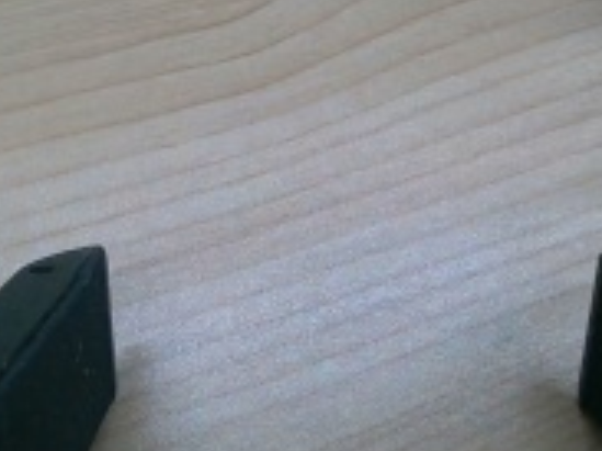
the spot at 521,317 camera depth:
115 mm
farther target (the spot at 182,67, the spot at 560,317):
the spot at 182,67
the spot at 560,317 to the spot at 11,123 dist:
102 mm
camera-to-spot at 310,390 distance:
107 mm
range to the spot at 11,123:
130 mm
